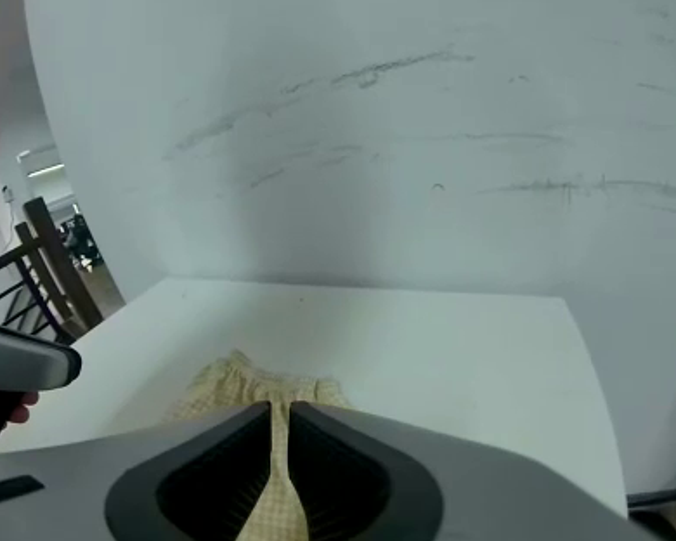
Q: I'm trying to tell which is farther from the camera, the surface at (75,328) or the surface at (125,255).
A: The surface at (75,328) is further.
Q: For this image, determine the depth of the surface at (274,71).
A: It's 30 cm away.
Q: I'd like to know which is nearer the camera: the surface at (342,377) or the surface at (489,406).
A: That's the surface at (489,406).
Q: Report the point-to-point distance between the surface at (125,255) and the surface at (489,406).
A: Somewhere around 92 cm.
Q: Report the depth value at the surface at (56,212).
A: Approximately 270 cm.
Q: Can you estimate how far the surface at (56,212) is from the surface at (274,71)?
A: The distance is about 512 cm.
